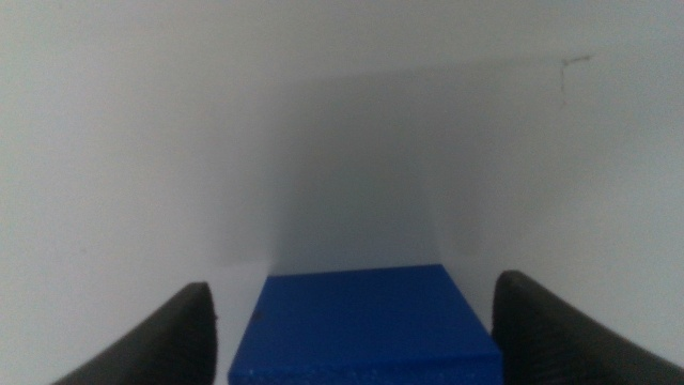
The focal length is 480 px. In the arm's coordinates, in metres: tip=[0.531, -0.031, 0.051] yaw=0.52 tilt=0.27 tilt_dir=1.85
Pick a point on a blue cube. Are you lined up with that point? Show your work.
Blue cube: at (363, 325)
Going straight down, the gripper lands at: (355, 310)
Error right in the picture ≈ 0.002 m
Error up in the picture ≈ -0.002 m
Picture right, in the arm's axes = (cos(yaw), sin(yaw)) = (cos(0.52), sin(0.52)) = (0.868, 0.497)
Picture up, in the arm's axes = (-sin(yaw), cos(yaw)) = (-0.497, 0.868)
Move = error right * picture right + error up * picture up = 0.002 * (0.868, 0.497) + (-0.002) * (-0.497, 0.868) = (0.003, -0.001) m
New position = tip + move = (0.531, -0.031) + (0.003, -0.001) = (0.534, -0.032) m
Distance to move = sqrt(0.003^2 + (-0.001)^2) = 0.003 m
Lined up (within 0.02 m)? 0.003 < 0.02, so yes
